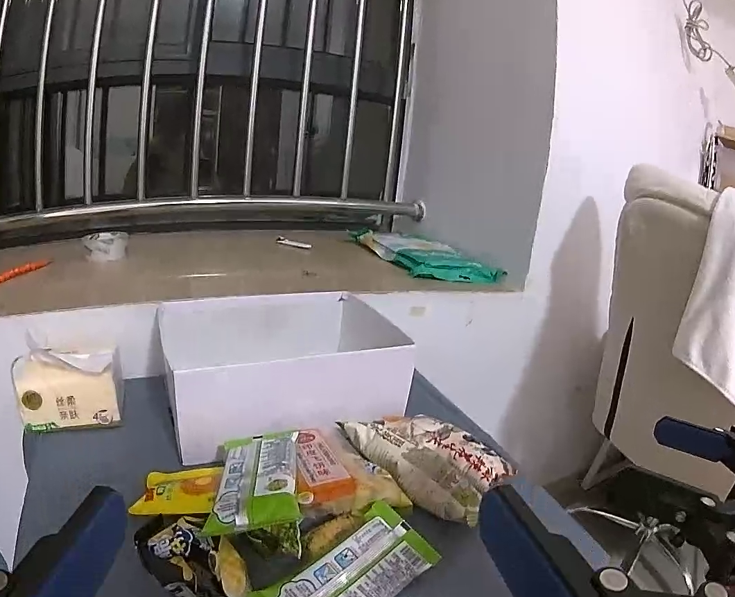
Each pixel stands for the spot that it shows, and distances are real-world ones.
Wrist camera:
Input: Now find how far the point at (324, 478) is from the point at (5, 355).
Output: About 49.7 cm
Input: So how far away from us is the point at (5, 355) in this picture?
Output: About 44.2 cm
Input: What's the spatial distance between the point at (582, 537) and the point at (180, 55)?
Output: About 119.8 cm
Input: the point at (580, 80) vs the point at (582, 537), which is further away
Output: The point at (580, 80)
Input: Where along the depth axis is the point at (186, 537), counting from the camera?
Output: About 25.6 cm
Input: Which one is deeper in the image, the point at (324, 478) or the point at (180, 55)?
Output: The point at (180, 55)
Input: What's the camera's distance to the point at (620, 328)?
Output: About 78.4 cm
